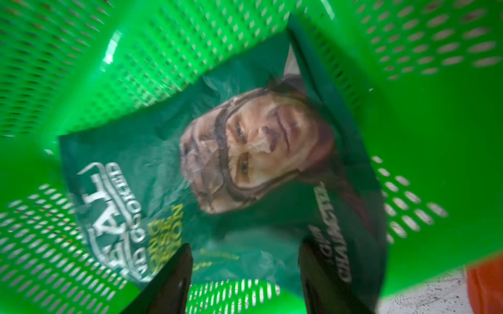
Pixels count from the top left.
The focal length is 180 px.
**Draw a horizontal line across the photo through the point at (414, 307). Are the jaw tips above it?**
Yes.

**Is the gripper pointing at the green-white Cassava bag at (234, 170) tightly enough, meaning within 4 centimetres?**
yes

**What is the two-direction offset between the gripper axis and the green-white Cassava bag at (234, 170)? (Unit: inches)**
The gripper should go 0.4 inches left and 0.9 inches up.

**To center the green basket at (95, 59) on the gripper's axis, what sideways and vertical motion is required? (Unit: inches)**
The in-plane displacement from the gripper axis to the green basket at (95, 59) amounts to 4.9 inches left and 3.5 inches up.

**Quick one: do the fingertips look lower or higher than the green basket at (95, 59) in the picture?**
The fingertips are lower in the picture.

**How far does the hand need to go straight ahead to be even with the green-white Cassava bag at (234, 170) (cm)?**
Approx. 4.3 centimetres.

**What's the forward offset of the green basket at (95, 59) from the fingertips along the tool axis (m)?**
Approx. 0.095 metres.

